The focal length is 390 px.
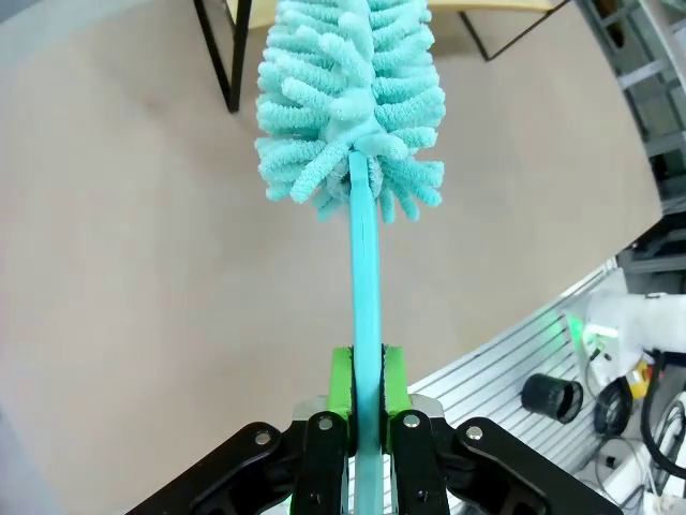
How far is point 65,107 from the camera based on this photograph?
1.187 feet

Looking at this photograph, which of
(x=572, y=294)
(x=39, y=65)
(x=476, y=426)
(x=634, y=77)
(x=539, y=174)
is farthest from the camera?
(x=634, y=77)

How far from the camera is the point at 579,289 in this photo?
729 millimetres

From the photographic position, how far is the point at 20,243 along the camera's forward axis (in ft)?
1.122

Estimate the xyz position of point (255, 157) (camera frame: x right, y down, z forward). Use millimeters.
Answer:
(-100, -121, 426)

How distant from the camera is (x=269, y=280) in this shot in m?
0.423

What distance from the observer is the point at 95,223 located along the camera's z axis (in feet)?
1.220

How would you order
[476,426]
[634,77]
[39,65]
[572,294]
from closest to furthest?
[476,426] < [39,65] < [572,294] < [634,77]

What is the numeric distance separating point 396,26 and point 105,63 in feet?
1.400

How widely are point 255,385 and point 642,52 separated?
11.705 feet

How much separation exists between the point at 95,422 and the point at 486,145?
62.1cm

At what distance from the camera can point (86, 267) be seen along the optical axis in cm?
36.7

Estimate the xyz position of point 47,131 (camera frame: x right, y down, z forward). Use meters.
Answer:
(-0.358, -0.159, 0.354)

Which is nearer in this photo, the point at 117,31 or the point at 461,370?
the point at 117,31

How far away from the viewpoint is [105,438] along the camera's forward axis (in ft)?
1.175

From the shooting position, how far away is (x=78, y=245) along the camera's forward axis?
1.197ft

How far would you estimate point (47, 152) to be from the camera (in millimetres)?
355

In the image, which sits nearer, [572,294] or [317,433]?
[317,433]

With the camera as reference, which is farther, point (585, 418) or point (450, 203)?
point (585, 418)

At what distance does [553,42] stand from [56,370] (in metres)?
0.944

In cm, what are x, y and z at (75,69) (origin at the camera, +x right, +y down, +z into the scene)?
(-33.9, -24.5, 36.4)

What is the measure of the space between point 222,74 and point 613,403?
103.2 centimetres

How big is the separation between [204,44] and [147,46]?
0.246 feet
